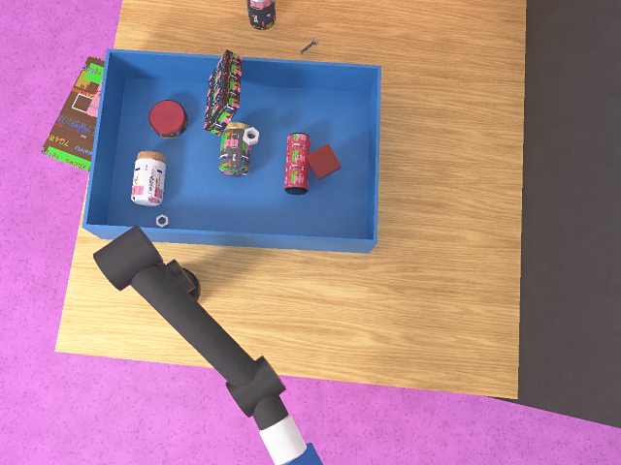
Checking the spot at pixel 366,75 against the spot at pixel 32,131, the one with less depth is the spot at pixel 366,75.
Depth comparison of the spot at pixel 78,195 and the spot at pixel 117,187: the farther is the spot at pixel 78,195.
The jar at 235,150 and the cube at 323,162 sit about 20 cm from each other.
